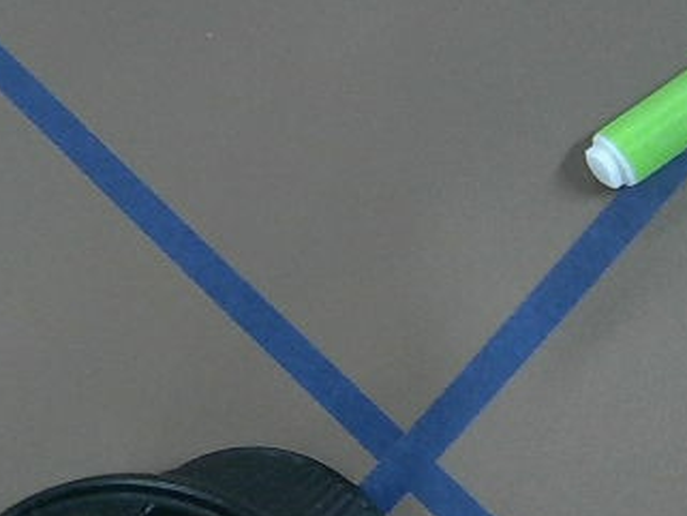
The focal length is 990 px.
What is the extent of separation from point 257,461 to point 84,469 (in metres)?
0.053

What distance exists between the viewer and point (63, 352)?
0.276 m

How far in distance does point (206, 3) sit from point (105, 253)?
0.255 ft

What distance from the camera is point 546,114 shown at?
0.264 m

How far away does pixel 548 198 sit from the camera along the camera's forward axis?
10.30 inches

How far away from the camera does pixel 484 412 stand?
258 mm

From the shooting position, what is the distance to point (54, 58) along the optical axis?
286 millimetres

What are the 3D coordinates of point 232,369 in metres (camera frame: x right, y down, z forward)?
(-0.030, 0.030, 0.269)

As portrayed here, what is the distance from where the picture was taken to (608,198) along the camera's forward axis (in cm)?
26.0

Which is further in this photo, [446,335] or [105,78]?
[105,78]

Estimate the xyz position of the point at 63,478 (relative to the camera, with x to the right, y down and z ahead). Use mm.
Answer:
(-78, 61, 272)

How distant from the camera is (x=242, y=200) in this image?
0.273 metres

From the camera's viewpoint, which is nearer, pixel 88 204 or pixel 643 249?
pixel 643 249

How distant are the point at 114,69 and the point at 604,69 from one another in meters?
0.135

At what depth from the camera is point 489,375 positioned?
0.259 m

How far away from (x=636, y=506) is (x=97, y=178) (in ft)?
0.543

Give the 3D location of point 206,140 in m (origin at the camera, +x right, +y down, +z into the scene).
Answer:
(-0.038, -0.033, 0.276)

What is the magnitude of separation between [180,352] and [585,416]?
0.106 m

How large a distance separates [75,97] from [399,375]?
122 millimetres

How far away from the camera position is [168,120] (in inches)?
10.97
